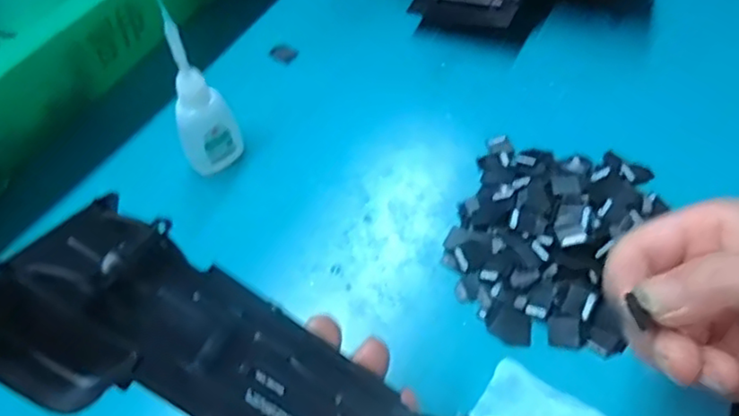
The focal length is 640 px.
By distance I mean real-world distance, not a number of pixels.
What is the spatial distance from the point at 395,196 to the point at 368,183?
19 mm

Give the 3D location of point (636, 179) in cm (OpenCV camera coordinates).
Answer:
(15.1, -1.6, 36.2)

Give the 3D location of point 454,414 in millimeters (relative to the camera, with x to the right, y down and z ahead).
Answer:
(39, 94, 291)

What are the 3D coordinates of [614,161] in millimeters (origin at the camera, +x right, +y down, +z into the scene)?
(141, -27, 367)

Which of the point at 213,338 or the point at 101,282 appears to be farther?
the point at 213,338

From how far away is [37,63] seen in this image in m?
0.365

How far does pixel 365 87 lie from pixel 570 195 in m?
0.156

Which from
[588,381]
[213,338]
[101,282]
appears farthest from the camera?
[588,381]

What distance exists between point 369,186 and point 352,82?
0.294 feet

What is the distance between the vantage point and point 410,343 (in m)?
0.314

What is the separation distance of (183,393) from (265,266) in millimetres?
171

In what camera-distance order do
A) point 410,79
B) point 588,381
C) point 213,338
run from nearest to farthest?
point 213,338 < point 588,381 < point 410,79

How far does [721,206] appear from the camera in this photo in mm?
253

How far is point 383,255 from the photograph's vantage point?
34.6 centimetres

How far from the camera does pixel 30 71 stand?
363 mm

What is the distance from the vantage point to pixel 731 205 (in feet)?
0.825

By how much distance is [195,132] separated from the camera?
36.3 centimetres

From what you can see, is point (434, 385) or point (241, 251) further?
point (241, 251)

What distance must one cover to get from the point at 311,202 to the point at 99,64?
0.167 meters

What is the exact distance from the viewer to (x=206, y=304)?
21.1cm

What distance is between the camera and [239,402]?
18.7cm

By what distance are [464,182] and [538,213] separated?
0.049 meters

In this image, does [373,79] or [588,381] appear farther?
[373,79]
